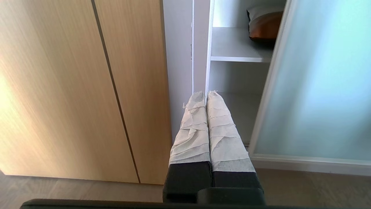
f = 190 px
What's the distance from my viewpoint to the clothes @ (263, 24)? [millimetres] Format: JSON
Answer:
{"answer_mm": 775}
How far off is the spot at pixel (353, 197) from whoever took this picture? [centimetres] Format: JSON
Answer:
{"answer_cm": 84.8}
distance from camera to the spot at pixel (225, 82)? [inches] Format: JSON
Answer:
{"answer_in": 53.6}
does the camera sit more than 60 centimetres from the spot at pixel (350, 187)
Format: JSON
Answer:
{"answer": true}
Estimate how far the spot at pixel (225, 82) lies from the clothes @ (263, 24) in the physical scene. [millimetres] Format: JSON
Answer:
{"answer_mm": 609}
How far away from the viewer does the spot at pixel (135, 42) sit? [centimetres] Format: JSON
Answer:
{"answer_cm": 51.4}
